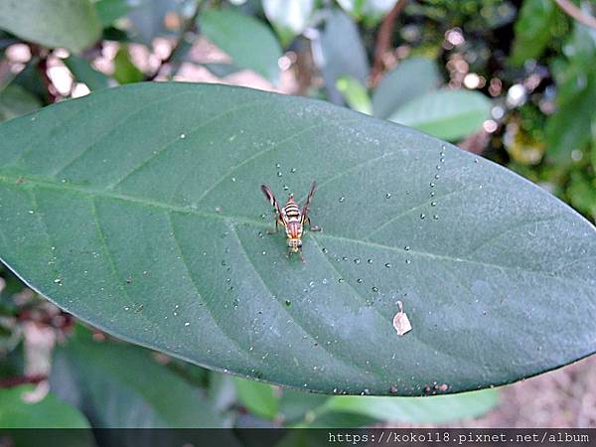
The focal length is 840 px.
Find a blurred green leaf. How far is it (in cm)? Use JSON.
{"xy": [417, 407], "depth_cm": 20.9}
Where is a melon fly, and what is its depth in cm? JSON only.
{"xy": [292, 218], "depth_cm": 11.9}
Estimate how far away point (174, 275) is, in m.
0.118
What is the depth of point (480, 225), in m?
0.116
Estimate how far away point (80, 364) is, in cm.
19.9
